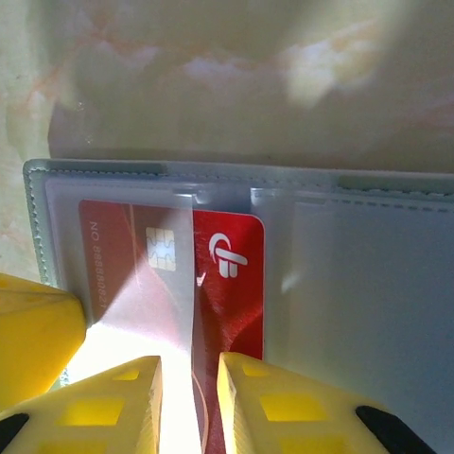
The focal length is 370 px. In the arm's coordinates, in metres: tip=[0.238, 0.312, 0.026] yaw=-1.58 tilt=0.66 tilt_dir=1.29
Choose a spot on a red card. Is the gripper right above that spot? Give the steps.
Red card: at (230, 274)
Spot straight below the gripper: (206, 359)
Offset right in the picture ≈ 0.008 m
Offset up in the picture ≈ 0.026 m
Picture right, in the arm's axes = (cos(yaw), sin(yaw)) = (cos(-1.58), sin(-1.58)) = (-0.009, -1.000)
Picture up, in the arm's axes = (-sin(yaw), cos(yaw)) = (1.000, -0.009)
Move = offset right × picture right + offset up × picture up = 0.008 × (-0.009, -1.000) + 0.026 × (1.000, -0.009) = (0.026, -0.008) m
Goal = tip + move = (0.238, 0.312) + (0.026, -0.008) = (0.264, 0.304) m
Length of the move = √(0.026² + (-0.008)²) = 0.027 m
Lined up (within 0.02 m)? 0.027 ≥ 0.02, so no
